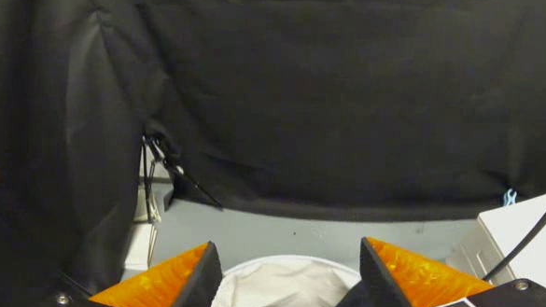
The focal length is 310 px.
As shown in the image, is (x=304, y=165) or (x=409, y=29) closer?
(x=409, y=29)

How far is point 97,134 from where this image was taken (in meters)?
1.01

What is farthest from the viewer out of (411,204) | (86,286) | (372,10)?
(411,204)

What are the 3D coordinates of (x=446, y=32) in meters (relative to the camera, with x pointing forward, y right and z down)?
(0.741, 0.545, -0.408)

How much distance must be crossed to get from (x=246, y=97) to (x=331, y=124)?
313 millimetres

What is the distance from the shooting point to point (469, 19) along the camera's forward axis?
69.8cm

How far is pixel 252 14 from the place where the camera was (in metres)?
0.79

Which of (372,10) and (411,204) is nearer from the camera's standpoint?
(372,10)

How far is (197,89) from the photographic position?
38.75 inches

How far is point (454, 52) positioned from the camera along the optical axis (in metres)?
0.78

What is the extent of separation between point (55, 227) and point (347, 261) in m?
1.14

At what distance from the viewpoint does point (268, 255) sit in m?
1.22

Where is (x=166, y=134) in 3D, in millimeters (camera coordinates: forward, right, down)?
(1130, -422, -73)

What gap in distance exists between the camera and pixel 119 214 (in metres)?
1.14

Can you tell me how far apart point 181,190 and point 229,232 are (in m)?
0.32

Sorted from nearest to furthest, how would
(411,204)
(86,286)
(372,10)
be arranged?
(372,10) → (86,286) → (411,204)

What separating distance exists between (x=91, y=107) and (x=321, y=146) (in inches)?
34.33

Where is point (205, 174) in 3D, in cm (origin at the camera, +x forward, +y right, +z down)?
(126.8, -28.9, 11.1)

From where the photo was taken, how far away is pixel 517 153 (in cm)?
101.8

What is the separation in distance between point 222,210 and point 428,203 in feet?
3.24

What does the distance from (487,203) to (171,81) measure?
1.62 m

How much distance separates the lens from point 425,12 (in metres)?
0.71
